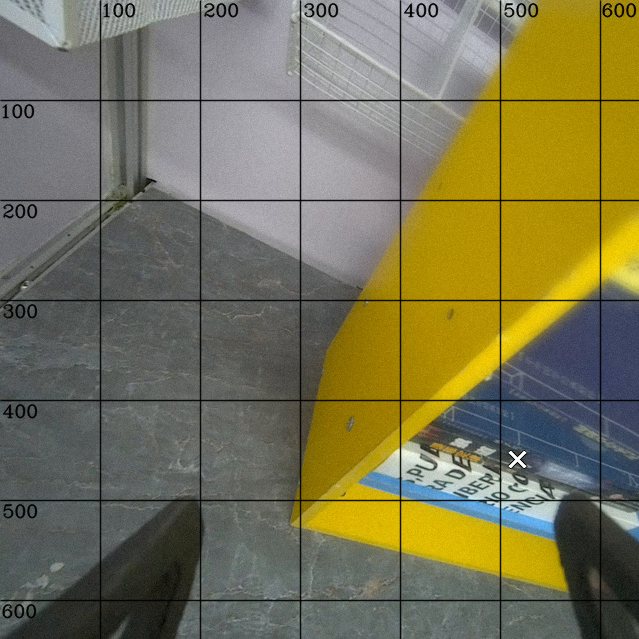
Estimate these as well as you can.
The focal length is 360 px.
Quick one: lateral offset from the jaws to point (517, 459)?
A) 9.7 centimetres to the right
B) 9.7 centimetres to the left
A
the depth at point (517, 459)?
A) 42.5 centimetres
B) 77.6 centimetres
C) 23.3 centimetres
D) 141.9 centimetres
C
